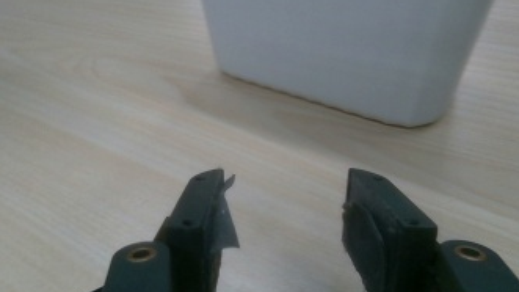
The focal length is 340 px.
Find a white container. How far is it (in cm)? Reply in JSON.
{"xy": [358, 46], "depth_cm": 15.9}
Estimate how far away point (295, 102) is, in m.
0.20
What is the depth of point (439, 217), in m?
0.14
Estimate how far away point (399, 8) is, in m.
0.14
